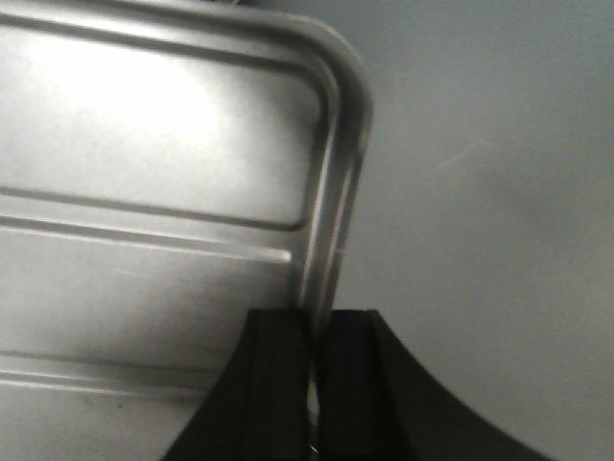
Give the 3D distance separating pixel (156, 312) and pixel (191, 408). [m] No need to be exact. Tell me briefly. Straight-line distance, pixel (156, 312) to pixel (191, 408): 0.03 m.
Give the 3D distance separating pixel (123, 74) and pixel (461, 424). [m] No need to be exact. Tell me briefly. Straight-line distance, pixel (123, 74) to pixel (461, 424): 0.10 m.
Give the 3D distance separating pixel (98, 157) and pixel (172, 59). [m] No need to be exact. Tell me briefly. Straight-line distance, pixel (98, 157) to pixel (172, 59): 0.03 m.
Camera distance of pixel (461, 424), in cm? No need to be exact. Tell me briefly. Pixel (461, 424) lies at roughly 7 cm from the camera.
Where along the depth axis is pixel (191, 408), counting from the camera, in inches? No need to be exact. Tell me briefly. Pixel (191, 408) lies at roughly 6 in from the camera.
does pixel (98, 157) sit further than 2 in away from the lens yep
